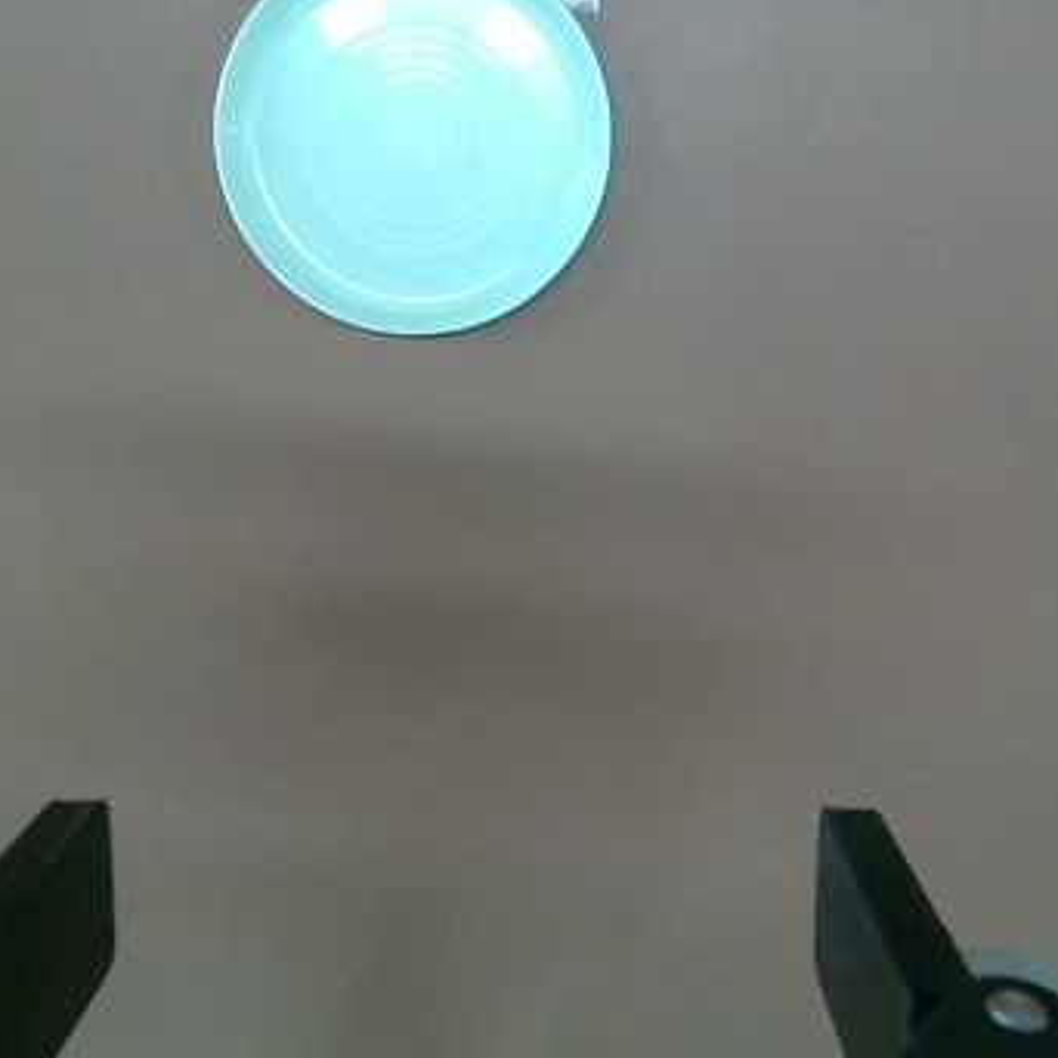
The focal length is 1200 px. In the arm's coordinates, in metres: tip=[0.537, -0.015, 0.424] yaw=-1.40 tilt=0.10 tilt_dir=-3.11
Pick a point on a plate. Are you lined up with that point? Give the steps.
Plate: pixel (416, 106)
Spot straight below the gripper: (535, 347)
Gap right in the picture ≈ -0.053 m
Gap up in the picture ≈ 0.116 m
Picture right, in the arm's axes = (cos(yaw), sin(yaw)) = (cos(-1.40), sin(-1.40)) = (0.170, -0.985)
Picture up, in the arm's axes = (-sin(yaw), cos(yaw)) = (0.985, 0.170)
Move = gap right × picture right + gap up × picture up = -0.053 × (0.170, -0.985) + 0.116 × (0.985, 0.170) = (0.105, 0.072) m
Goal = tip + move = (0.537, -0.015) + (0.105, 0.072) = (0.642, 0.057) m
Distance to move = √(0.105² + 0.072²) = 0.127 m
Lined up (within 0.02 m)? 0.127 ≥ 0.02, so no
